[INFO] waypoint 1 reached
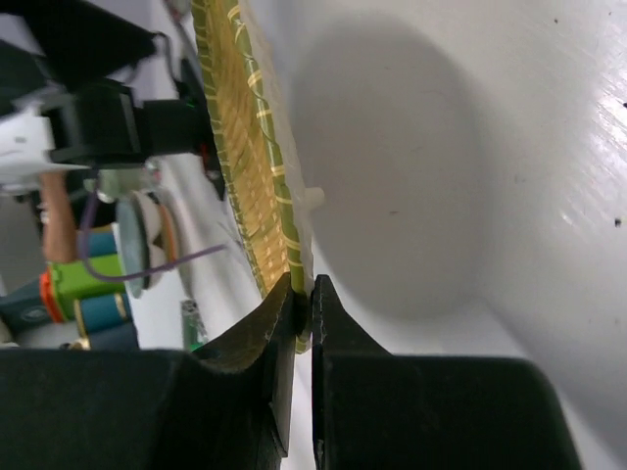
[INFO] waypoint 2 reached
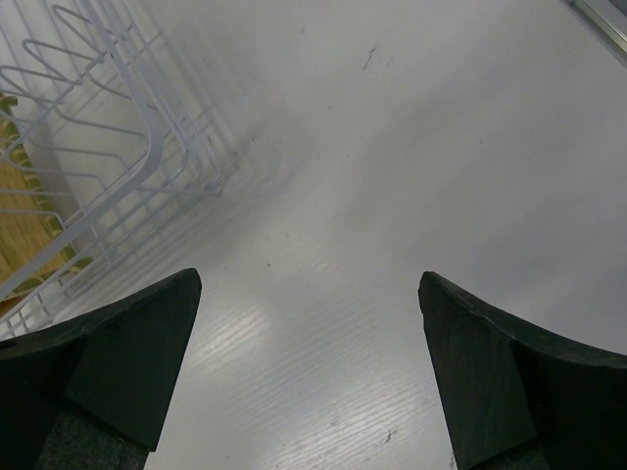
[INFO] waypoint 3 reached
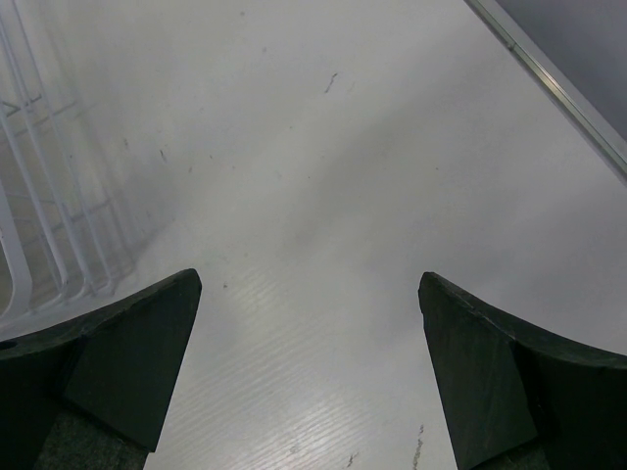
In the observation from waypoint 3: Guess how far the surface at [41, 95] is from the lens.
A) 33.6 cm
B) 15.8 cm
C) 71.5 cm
A
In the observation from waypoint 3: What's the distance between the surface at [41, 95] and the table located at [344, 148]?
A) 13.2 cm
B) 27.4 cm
B
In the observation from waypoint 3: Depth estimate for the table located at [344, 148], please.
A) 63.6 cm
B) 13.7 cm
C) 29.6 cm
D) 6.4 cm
C
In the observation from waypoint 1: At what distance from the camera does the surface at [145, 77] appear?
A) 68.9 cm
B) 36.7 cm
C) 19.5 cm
A
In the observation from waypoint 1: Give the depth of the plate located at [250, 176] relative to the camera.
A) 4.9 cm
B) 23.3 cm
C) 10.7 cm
B
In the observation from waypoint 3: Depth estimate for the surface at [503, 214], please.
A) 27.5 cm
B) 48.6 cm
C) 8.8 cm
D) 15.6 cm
A
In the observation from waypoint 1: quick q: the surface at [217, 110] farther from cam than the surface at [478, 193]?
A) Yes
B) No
A
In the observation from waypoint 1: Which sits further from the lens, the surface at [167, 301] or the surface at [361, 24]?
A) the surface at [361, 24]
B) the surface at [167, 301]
B
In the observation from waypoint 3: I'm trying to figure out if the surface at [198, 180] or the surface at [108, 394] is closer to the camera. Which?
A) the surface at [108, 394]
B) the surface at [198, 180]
A
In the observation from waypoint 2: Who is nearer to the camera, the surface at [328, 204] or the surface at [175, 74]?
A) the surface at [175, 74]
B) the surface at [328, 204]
B
